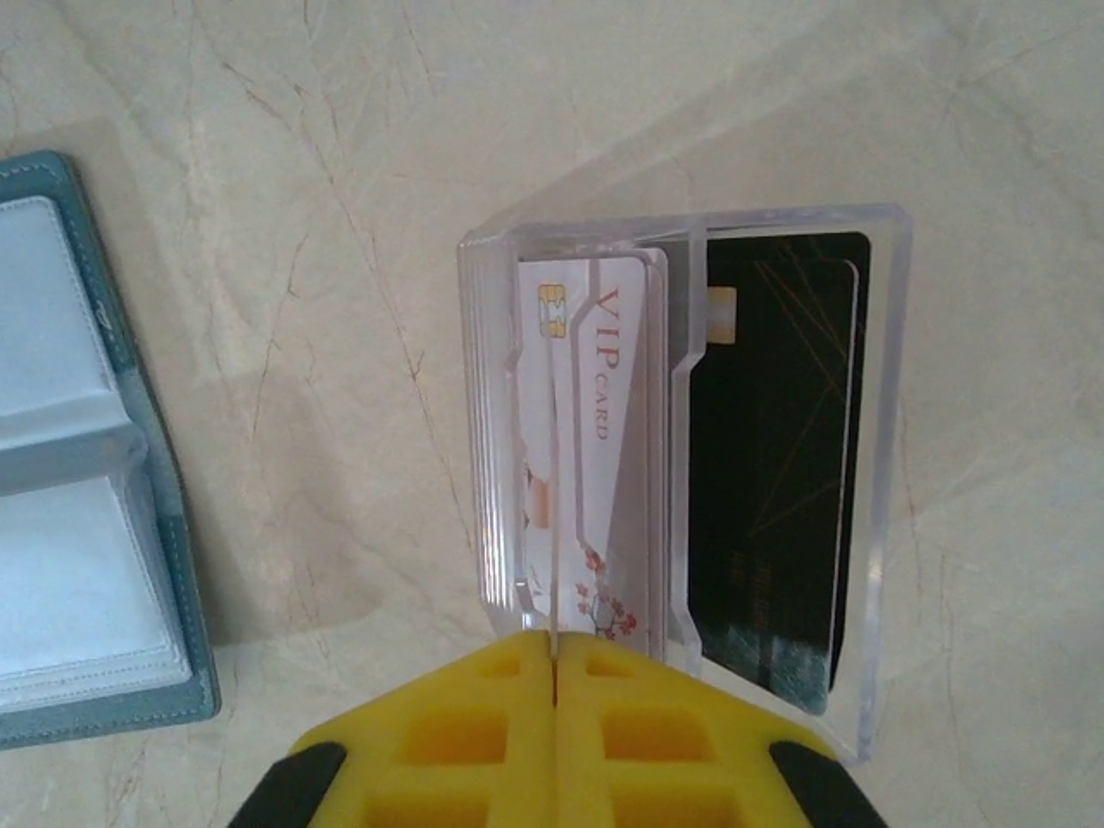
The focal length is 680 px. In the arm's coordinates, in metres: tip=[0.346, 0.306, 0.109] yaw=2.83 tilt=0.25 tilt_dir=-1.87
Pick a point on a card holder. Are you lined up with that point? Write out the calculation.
Card holder: pixel (106, 651)
Where the gripper would land: (553, 473)
Gap right in the image ≈ -0.122 m
Gap up in the image ≈ -0.046 m
Image right, in the arm's axes = (cos(yaw), sin(yaw)) = (cos(2.83), sin(2.83)) = (-0.952, 0.307)
Image up, in the arm's axes = (-sin(yaw), cos(yaw)) = (-0.307, -0.952)
Move = gap right × image right + gap up × image up = -0.122 × (-0.952, 0.307) + (-0.046) × (-0.307, -0.952) = (0.130, 0.006) m
New position = tip + move = (0.346, 0.306) + (0.130, 0.006) = (0.476, 0.312) m
Distance to move = √(0.130² + 0.006²) = 0.130 m
Lined up (within 0.02 m)? 0.130 ≥ 0.02, so no
